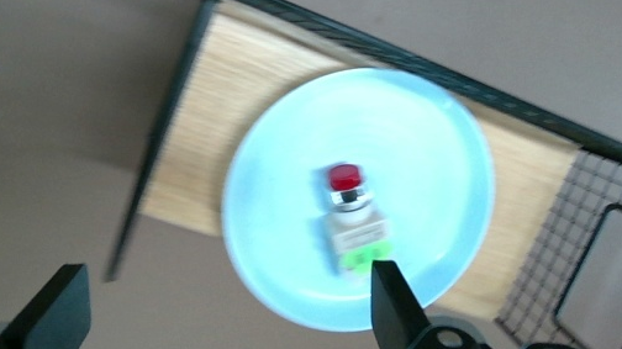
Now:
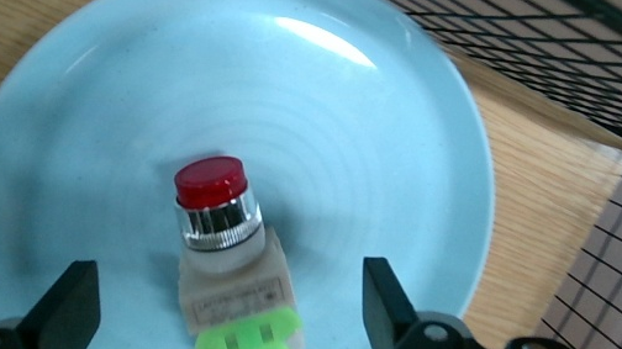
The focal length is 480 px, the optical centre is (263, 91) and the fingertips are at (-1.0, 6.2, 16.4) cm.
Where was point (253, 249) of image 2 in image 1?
[369, 210]
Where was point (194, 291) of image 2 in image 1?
[339, 232]
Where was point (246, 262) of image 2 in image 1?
[366, 216]
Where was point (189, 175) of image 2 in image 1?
[335, 174]
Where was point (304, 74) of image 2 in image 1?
[393, 121]
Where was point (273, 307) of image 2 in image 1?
[379, 239]
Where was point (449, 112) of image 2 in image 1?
[469, 138]
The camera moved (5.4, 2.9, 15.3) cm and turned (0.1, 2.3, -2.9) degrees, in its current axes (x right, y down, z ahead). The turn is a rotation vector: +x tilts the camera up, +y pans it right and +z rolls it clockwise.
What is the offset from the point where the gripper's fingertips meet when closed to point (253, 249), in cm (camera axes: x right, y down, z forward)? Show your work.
Same point in image 1: (369, 210)
Lens distortion: small
Corrected for the turn = (369, 210) rotated by (-0.1, -2.3, 2.9) degrees = (343, 215)
Parallax in x = 343 − 253 = 90 px
Pixels from centre = 343 − 263 = 80 px
Depth = (focal length × move right − pixels from centre × move ahead) ÷ parallax = (480 × 5.4 − 80 × 15.3) ÷ 90 = (2592 − 1224) ÷ 90 = 1368 ÷ 90 = 15.2 cm
Right of the camera = (x − centre x) × depth ÷ focal length = (253 − 263) × 15.2 ÷ 480 = -0.3 cm
Down from the camera = (y − centre y) × depth ÷ focal length = (249 − 91) × 15.2 ÷ 480 = 5.0 cm
Offset = (right, down, depth) − fingertips = (-0.3, 5.0, 15.2) − (-1.0, 6.2, 16.4) = (0.7, -1.2, -1.2) cm
Between the fingers? maybe
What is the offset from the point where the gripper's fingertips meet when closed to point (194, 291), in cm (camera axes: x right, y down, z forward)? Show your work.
Same point in image 1: (339, 232)
Lens distortion: small
Corrected for the turn = (339, 232) rotated by (-0.1, -2.3, 2.9) degrees = (312, 235)
Parallax in x = 312 − 194 = 118 px
Pixels from centre = 312 − 263 = 49 px
Depth = (focal length × move right − pixels from centre × move ahead) ÷ parallax = (480 × 5.4 − 49 × 15.3) ÷ 118 = (2592 − 749.7) ÷ 118 = 1842.3 ÷ 118 = 15.6 cm
Right of the camera = (x − centre x) × depth ÷ focal length = (194 − 263) × 15.6 ÷ 480 = -2.2 cm
Down from the camera = (y − centre y) × depth ÷ focal length = (291 − 91) × 15.6 ÷ 480 = 6.5 cm
Offset = (right, down, depth) − fingertips = (-2.2, 6.5, 15.6) − (-1.0, 6.2, 16.4) = (-1.2, 0.3, -0.8) cm
Between the fingers? yes
